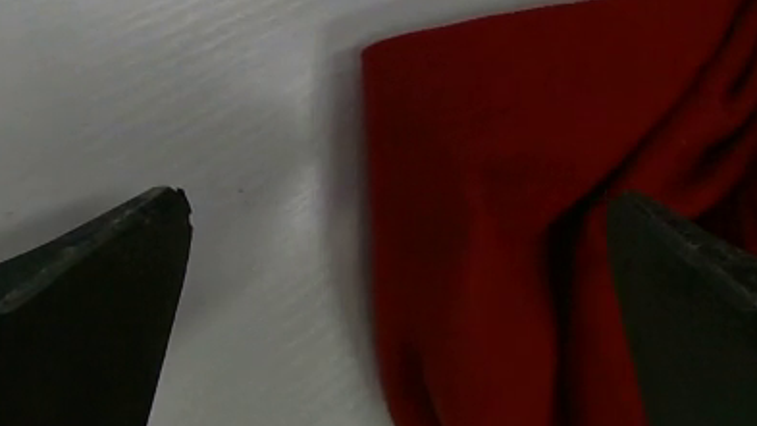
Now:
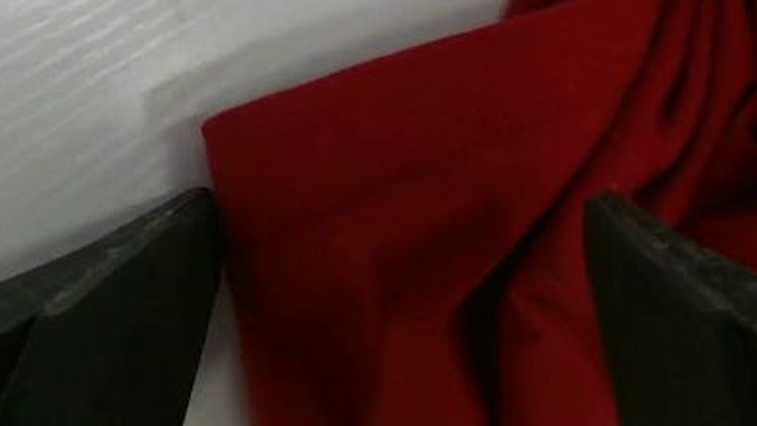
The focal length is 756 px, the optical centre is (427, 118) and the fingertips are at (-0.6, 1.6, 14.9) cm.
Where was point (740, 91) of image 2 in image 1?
out of view
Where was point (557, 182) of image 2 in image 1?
[635, 135]
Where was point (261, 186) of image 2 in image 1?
[404, 106]
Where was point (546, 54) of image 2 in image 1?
[637, 25]
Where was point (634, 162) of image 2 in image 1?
[701, 127]
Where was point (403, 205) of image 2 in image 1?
[510, 135]
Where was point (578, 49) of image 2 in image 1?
[664, 24]
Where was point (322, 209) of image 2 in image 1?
[448, 130]
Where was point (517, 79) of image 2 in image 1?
[612, 42]
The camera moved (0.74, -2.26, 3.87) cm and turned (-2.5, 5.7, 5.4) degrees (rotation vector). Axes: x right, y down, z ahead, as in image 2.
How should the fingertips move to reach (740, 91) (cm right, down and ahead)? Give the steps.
Match in image 1: out of view, so can't triangulate
Depth ≈ 18.6 cm
Right of the camera = (x − centre x) × depth / focal length = (740 − 427) × 18.6 / 756 = 7.7 cm
Down from the camera = (y − centre y) × depth / focal length = (91 − 118) × 18.6 / 756 = -0.7 cm
From the fingertips = (right, down, depth) − fingertips = (7.7, -0.7, 18.6) − (-0.6, 1.6, 14.9) = (8.3, -2.3, 3.7) cm
Is that point where the fingertips would close? no
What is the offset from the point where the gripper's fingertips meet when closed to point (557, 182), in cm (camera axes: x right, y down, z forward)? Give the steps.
Match in image 1: (635, 135)
Lens distortion: small
Corrected for the turn = (635, 135) rotated by (2.5, -5.7, -5.4) degrees = (555, 86)
Shift in y = 86 − 182 = -96 px
Pixels from centre = 86 − 118 = -32 px
Depth = (focal length × move down − pixels from centre × move ahead) / shift = (756 × (-2.26) − (-32) × 3.87) / (-96) = (-1708.56 − (-123.84)) / (-96) = -1584.72 / (-96) = 16.5 cm
Right of the camera = (x − centre x) × depth / focal length = (557 − 427) × 16.5 / 756 = 2.8 cm
Down from the camera = (y − centre y) × depth / focal length = (182 − 118) × 16.5 / 756 = 1.4 cm
From the fingertips = (right, down, depth) − fingertips = (2.8, 1.4, 16.5) − (-0.6, 1.6, 14.9) = (3.4, -0.2, 1.6) cm
Is that point where the fingertips would close? maybe
